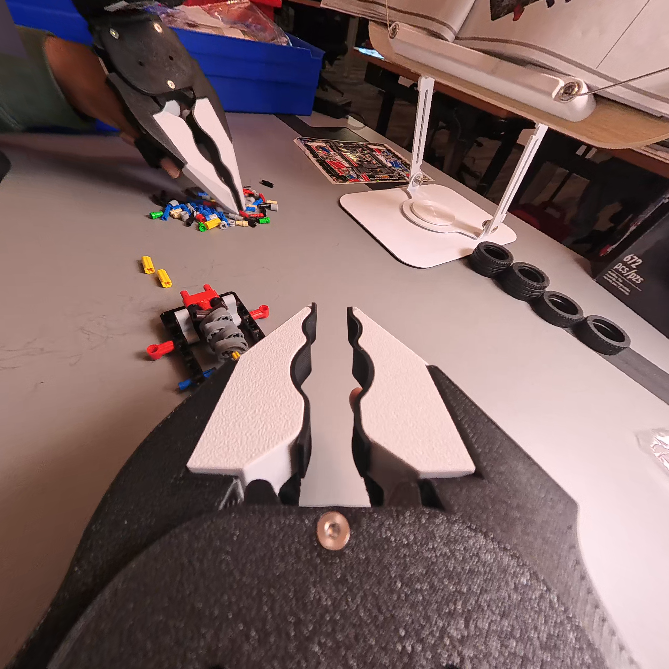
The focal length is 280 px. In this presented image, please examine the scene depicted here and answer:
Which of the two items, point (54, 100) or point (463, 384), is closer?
point (463, 384)

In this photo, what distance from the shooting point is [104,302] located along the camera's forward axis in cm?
21.2

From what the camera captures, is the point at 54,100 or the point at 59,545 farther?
the point at 54,100

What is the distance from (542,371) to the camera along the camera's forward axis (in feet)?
0.81

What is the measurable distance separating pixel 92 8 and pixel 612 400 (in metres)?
0.52

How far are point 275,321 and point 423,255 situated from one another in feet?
0.65

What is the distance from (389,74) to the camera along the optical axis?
5.880 ft

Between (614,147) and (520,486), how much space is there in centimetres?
28.0

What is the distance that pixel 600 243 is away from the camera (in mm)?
1744

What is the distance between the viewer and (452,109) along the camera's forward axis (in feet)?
4.79

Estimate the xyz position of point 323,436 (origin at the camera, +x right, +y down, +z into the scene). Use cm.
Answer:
(-0.7, 6.4, 17.8)

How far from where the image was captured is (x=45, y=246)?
23.7cm

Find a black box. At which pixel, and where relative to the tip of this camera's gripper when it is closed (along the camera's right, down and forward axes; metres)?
(637, 275), offset (0.355, -0.055, 0.176)

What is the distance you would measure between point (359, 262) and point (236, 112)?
46.7cm

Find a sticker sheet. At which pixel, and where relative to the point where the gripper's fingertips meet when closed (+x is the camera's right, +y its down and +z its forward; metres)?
(358, 159), offset (0.043, -0.294, 0.341)

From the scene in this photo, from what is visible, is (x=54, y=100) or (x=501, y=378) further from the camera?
(x=54, y=100)

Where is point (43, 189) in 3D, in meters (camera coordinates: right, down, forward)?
(-0.296, -0.148, 0.285)

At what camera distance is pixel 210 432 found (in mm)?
71

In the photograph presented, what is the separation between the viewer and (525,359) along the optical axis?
0.832 ft
